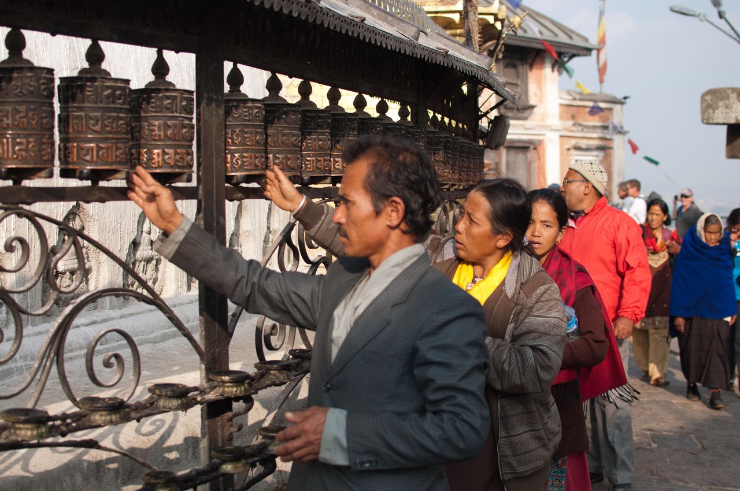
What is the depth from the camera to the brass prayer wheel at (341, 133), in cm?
386.9
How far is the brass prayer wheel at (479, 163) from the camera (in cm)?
643.8
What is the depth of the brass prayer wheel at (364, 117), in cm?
409.4
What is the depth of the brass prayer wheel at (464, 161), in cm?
595.7
